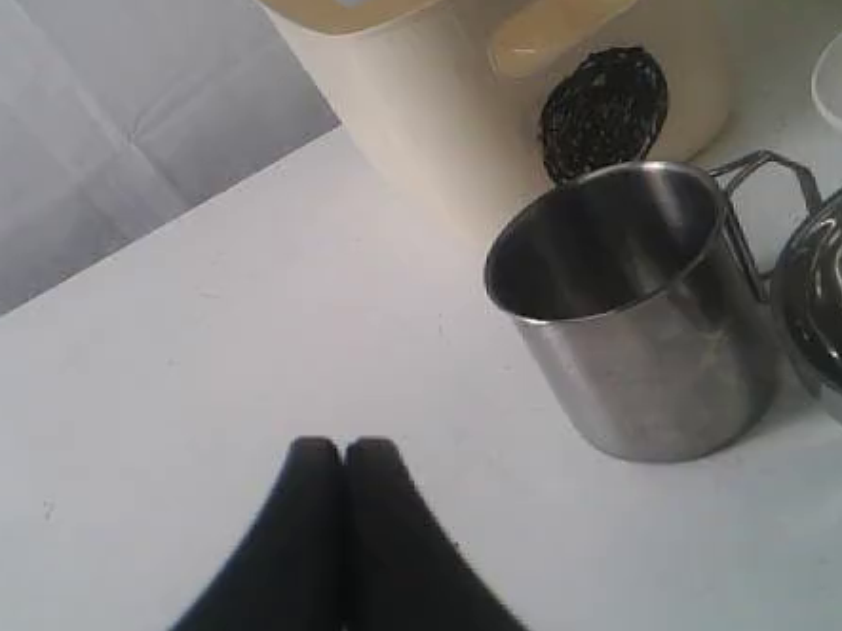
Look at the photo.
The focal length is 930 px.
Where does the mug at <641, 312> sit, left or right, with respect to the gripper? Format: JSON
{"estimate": "right"}

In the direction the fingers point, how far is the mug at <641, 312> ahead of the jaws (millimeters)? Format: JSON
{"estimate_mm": 159}

